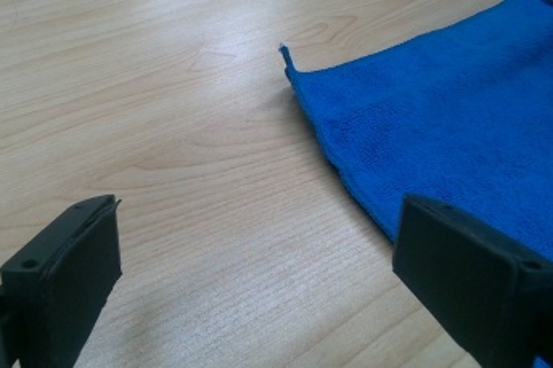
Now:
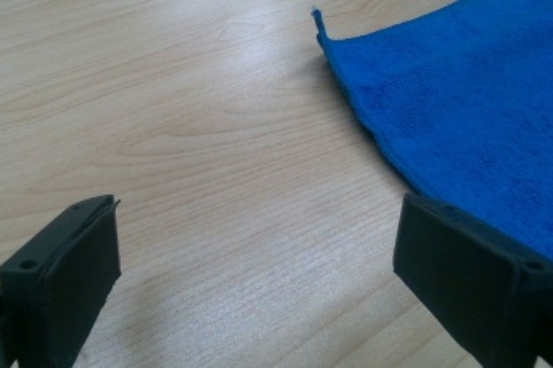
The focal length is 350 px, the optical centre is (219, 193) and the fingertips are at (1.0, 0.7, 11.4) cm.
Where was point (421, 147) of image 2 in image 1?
[384, 181]
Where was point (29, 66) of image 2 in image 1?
out of view
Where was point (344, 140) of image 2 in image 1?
[310, 174]
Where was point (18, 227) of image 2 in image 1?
out of view
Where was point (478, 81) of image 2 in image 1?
[437, 115]
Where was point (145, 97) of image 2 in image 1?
[116, 128]
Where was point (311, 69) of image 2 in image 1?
[279, 101]
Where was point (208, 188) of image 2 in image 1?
[175, 223]
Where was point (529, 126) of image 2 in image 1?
[484, 160]
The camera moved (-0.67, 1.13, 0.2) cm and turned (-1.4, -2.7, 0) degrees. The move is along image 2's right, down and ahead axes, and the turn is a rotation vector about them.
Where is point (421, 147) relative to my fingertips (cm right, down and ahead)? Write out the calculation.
In image 1: (384, 181)
Lens distortion: small
Without the rotation = (384, 181) rotated by (1.4, 2.7, 0) degrees = (405, 172)
Shift in y = 172 - 147 = 25 px
Pixels from centre = 172 - 193 = -21 px
Depth = (focal length * move down - pixels from centre * move ahead) / shift = (350 * 1.13 - (-21) * 0.2) / 25 = (395.5 - (-4.2)) / 25 = 399.7 / 25 = 16.0 cm
Right of the camera: about 9.4 cm
Down from the camera: about -2.1 cm
From the fingertips = (right, down, depth) - fingertips = (9.4, -2.1, 16.0) - (1.0, 0.7, 11.4) = (8.4, -2.8, 4.6) cm
If I closed now, would that point be between the fingertips? no
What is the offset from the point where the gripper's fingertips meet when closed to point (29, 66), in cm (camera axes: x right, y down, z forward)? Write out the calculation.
In image 1: out of view, so can't triangulate
Estimated depth: about 18.6 cm
Right of the camera = (x - centre x) * depth / focal length = (29 - 219) * 18.6 / 350 = -10.1 cm
Down from the camera = (y - centre y) * depth / focal length = (66 - 193) * 18.6 / 350 = -6.7 cm
From the fingertips = (right, down, depth) - fingertips = (-10.1, -6.7, 18.6) - (1.0, 0.7, 11.4) = (-11.1, -7.4, 7.2) cm
If I closed now, would that point be between the fingertips? no
